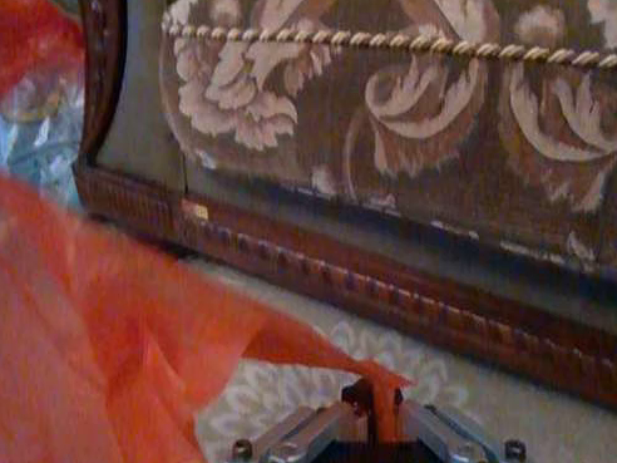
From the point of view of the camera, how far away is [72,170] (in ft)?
2.84

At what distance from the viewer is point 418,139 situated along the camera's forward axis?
0.48m

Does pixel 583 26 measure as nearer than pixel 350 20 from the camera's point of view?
Yes

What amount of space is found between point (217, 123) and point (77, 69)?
48.9 centimetres

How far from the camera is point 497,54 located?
0.43 metres

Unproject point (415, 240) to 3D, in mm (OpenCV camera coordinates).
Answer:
(166, 10, 617)

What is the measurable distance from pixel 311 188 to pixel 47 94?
2.151 ft

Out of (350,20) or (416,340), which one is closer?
(350,20)

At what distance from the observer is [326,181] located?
0.54 m

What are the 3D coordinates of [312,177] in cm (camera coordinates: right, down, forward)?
(0.7, -5.4, 55.0)

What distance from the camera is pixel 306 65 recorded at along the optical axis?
20.28 inches

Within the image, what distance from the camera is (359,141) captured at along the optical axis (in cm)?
50.6

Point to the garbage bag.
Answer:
(64,367)

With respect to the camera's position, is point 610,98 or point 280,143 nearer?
point 610,98

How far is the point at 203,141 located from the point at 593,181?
496 mm

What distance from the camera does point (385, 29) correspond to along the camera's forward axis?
0.47 meters

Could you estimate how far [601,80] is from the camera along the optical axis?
39.0cm

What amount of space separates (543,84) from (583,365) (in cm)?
33.9
